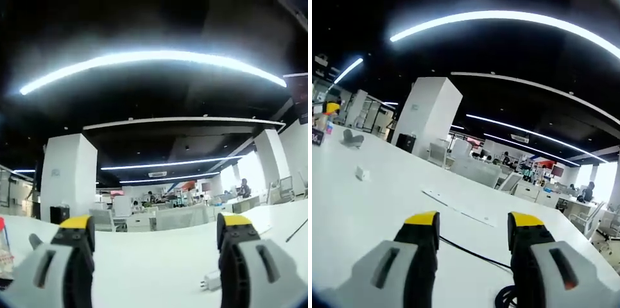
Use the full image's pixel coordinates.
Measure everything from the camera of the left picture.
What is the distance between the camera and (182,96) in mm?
2562

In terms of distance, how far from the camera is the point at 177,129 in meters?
3.543

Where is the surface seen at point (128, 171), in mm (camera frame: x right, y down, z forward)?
(-1020, 709, 5359)

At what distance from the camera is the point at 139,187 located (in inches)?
210.48

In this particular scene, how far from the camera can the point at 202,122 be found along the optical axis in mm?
3323

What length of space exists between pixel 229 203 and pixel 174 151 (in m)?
2.645

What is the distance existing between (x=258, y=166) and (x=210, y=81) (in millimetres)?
4207

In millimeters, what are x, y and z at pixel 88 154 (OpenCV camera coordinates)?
(-1667, 25, 3188)

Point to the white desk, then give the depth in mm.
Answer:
[156,263], 353 mm

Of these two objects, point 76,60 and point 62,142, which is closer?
point 76,60

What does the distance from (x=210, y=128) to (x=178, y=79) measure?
6.144ft

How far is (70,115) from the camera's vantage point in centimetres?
254.0

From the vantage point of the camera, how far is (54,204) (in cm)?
215.8

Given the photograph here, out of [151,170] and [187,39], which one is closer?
[187,39]

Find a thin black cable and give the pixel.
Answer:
(305, 222)

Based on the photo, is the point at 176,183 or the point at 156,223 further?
the point at 176,183

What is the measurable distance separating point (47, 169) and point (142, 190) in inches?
144.26

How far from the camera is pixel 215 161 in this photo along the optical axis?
212.38 inches

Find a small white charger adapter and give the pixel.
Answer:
(211,280)

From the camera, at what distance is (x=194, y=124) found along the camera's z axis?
3395mm
